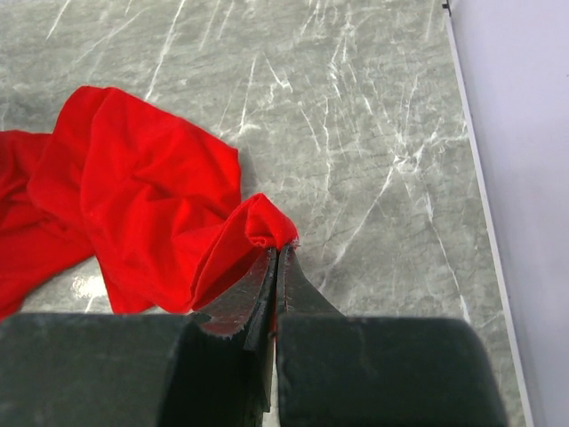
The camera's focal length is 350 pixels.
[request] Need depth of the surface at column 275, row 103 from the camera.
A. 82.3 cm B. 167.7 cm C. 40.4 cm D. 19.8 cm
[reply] C.
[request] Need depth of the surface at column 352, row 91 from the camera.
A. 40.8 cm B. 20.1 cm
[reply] A.
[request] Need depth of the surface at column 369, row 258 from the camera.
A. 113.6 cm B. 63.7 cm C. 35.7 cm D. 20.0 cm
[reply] C.
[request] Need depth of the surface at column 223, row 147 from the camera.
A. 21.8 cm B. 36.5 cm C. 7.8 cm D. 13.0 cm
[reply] B.
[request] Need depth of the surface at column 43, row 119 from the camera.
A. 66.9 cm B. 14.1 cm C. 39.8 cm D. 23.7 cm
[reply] C.
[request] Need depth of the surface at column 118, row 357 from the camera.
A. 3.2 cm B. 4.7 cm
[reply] A.
